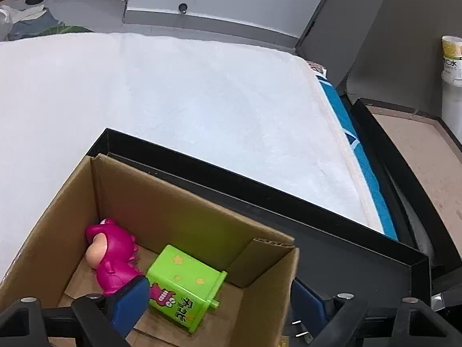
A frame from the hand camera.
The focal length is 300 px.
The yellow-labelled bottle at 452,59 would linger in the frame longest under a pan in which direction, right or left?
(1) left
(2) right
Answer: (2)
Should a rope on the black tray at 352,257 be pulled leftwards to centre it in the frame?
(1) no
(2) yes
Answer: (2)
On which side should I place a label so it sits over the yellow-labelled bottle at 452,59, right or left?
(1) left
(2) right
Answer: (2)
